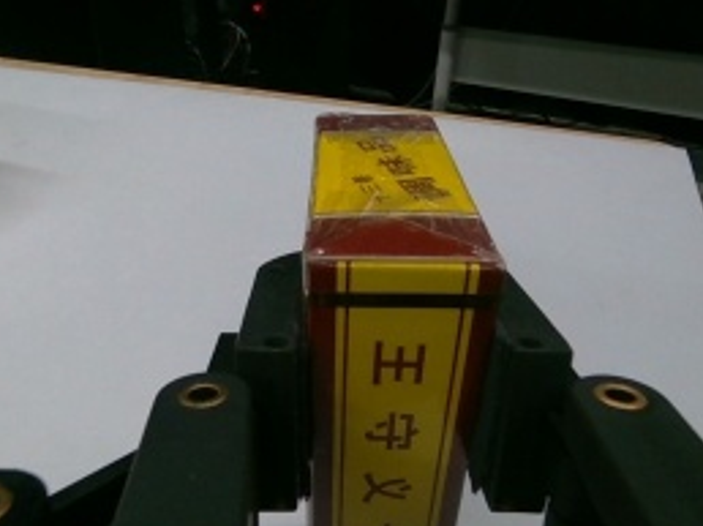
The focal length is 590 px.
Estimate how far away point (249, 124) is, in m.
0.411
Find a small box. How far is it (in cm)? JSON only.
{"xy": [404, 273], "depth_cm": 7.6}
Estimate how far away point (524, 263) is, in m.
0.283
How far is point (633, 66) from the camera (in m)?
1.486
